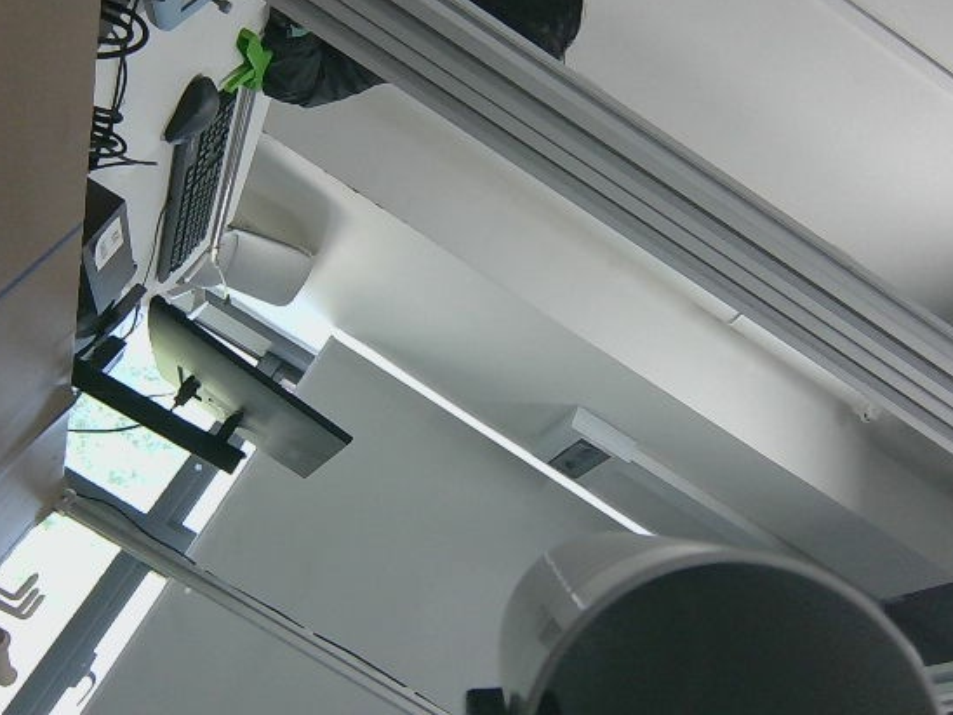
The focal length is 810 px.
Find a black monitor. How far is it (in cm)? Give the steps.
Position in the image: (280, 423)
Edge pixels: (148, 330), (325, 460)
Apparent span = sqrt((325 - 148)^2 + (460 - 330)^2) = 220 px
Actual span: about 31.3 cm
Depth = focal length * actual span / apparent span = 810 * 31.3 / 220 = 115.2 cm
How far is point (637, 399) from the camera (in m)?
2.571
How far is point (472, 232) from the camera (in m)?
2.497
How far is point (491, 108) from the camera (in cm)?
47.3
